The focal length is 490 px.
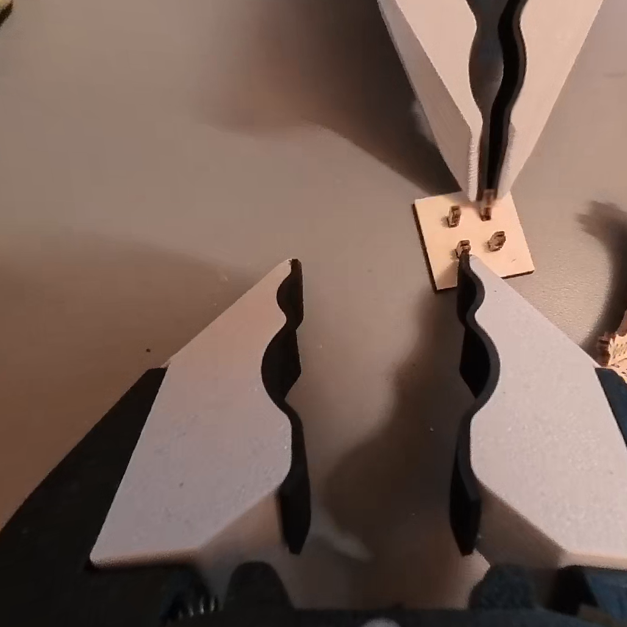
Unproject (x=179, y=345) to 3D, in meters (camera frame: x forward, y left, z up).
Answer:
(0.157, 0.039, -0.010)

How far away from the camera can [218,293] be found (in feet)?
0.527

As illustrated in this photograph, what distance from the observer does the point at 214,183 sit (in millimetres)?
172

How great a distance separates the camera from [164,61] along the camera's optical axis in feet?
0.619

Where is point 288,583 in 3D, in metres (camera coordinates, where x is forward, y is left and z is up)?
(0.135, 0.006, -0.072)

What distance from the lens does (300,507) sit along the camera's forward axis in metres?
0.078

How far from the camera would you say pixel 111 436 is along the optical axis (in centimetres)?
8.3

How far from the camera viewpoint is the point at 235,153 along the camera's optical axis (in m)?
0.174

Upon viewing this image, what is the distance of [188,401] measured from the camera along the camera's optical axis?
88 millimetres

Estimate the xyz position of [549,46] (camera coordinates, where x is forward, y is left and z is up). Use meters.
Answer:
(0.122, -0.063, 0.071)

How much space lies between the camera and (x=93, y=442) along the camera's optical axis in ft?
0.270

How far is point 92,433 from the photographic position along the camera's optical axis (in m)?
0.084
